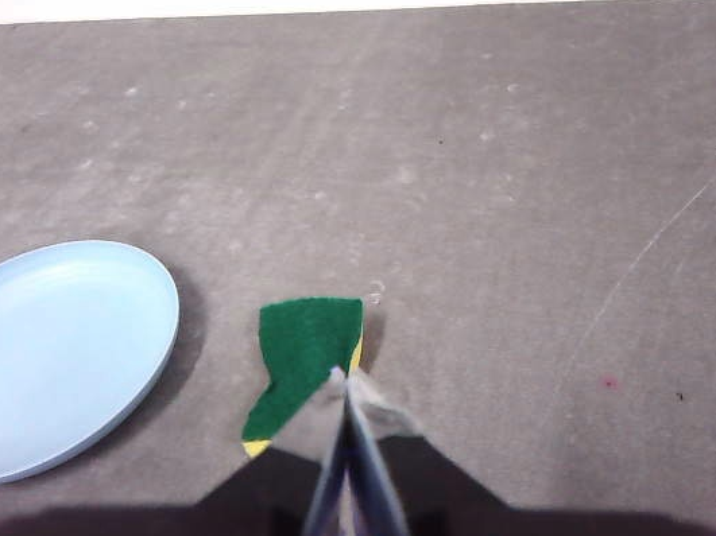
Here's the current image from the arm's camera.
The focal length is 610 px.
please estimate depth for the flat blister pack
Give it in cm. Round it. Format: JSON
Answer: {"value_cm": null}
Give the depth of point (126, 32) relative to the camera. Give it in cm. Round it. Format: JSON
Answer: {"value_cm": 83}
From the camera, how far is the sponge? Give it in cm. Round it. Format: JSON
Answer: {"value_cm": 35}
